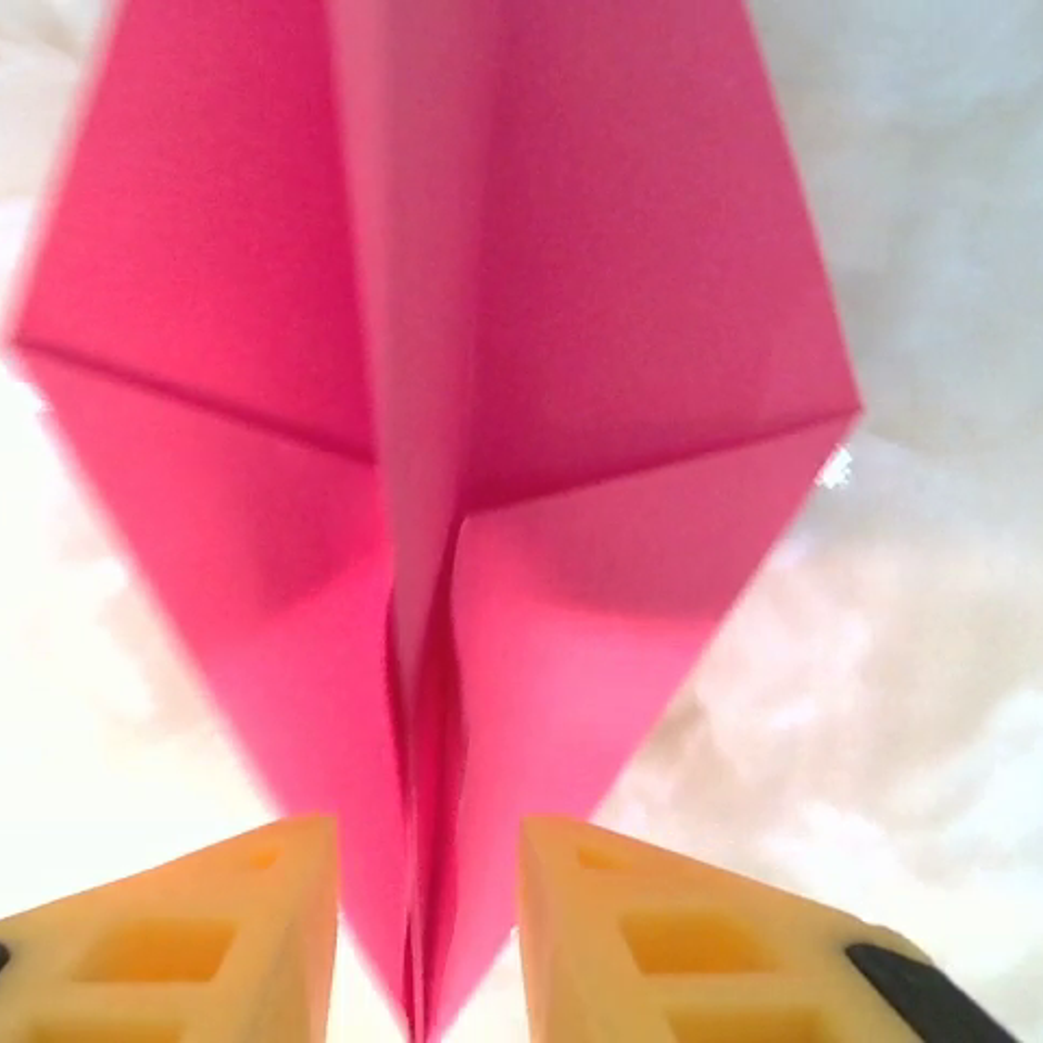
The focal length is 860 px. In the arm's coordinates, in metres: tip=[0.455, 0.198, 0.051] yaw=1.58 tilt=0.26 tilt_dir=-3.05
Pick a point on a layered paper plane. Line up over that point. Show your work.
Layered paper plane: at (329, 411)
Spot straight below the gripper: (433, 706)
Gap right in the image ~ -0.014 m
Gap up in the image ~ 0.047 m
Image right, in the arm's axes = (cos(yaw), sin(yaw)) = (cos(1.58), sin(1.58)) = (-0.009, 1.000)
Image up, in the arm's axes = (-sin(yaw), cos(yaw)) = (-1.000, -0.009)
Move = gap right * image right + gap up * image up = -0.014 * (-0.009, 1.000) + 0.047 * (-1.000, -0.009) = (-0.047, -0.014) m
New position = tip + move = (0.455, 0.198) + (-0.047, -0.014) = (0.408, 0.184) m
Length of the move = sqrt((-0.047)**2 + (-0.014)**2) = 0.049 m
Lined up before the move (within 0.02 m)? 0.049 >= 0.02, so no
